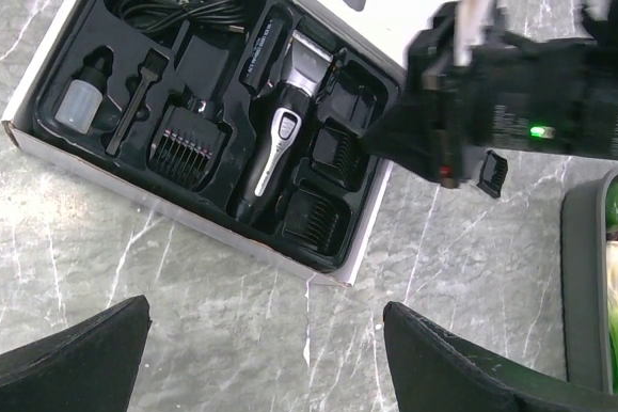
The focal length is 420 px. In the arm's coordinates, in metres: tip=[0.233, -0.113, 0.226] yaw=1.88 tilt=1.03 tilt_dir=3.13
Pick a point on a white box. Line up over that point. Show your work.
White box: pixel (16, 120)
Going straight down, the gripper lands at: (154, 296)
Offset right in the picture ≈ -0.097 m
Offset up in the picture ≈ 0.109 m
Picture right, in the arm's axes = (cos(yaw), sin(yaw)) = (cos(1.88), sin(1.88)) = (-0.304, 0.953)
Picture up, in the arm's axes = (-sin(yaw), cos(yaw)) = (-0.953, -0.304)
Move = offset right × picture right + offset up × picture up = -0.097 × (-0.304, 0.953) + 0.109 × (-0.953, -0.304) = (-0.074, -0.126) m
Goal = tip + move = (0.233, -0.113) + (-0.074, -0.126) = (0.159, -0.239) m
Distance to move = √((-0.074)² + (-0.126)²) = 0.146 m
Lined up already (within 0.02 m)? 0.146 ≥ 0.02, so no
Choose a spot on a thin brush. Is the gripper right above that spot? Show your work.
Thin brush: pixel (156, 63)
Going straight down, the gripper lands at: (154, 296)
Offset right in the picture ≈ -0.014 m
Offset up in the picture ≈ 0.166 m
Picture right, in the arm's axes = (cos(yaw), sin(yaw)) = (cos(1.88), sin(1.88)) = (-0.304, 0.953)
Picture up, in the arm's axes = (-sin(yaw), cos(yaw)) = (-0.953, -0.304)
Move = offset right × picture right + offset up × picture up = -0.014 × (-0.304, 0.953) + 0.166 × (-0.953, -0.304) = (-0.154, -0.064) m
Goal = tip + move = (0.233, -0.113) + (-0.154, -0.064) = (0.079, -0.177) m
Distance to move = √((-0.154)² + (-0.064)²) = 0.167 m
Lined up (within 0.02 m)? 0.167 ≥ 0.02, so no
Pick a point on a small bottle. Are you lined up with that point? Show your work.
Small bottle: pixel (82, 100)
Going straight down, the gripper lands at: (154, 296)
Offset right in the picture ≈ -0.060 m
Offset up in the picture ≈ 0.130 m
Picture right, in the arm's axes = (cos(yaw), sin(yaw)) = (cos(1.88), sin(1.88)) = (-0.304, 0.953)
Picture up, in the arm's axes = (-sin(yaw), cos(yaw)) = (-0.953, -0.304)
Move = offset right × picture right + offset up × picture up = -0.060 × (-0.304, 0.953) + 0.130 × (-0.953, -0.304) = (-0.106, -0.097) m
Goal = tip + move = (0.233, -0.113) + (-0.106, -0.097) = (0.127, -0.210) m
Distance to move = √((-0.106)² + (-0.097)²) = 0.144 m
Lined up (within 0.02 m)? 0.144 ≥ 0.02, so no
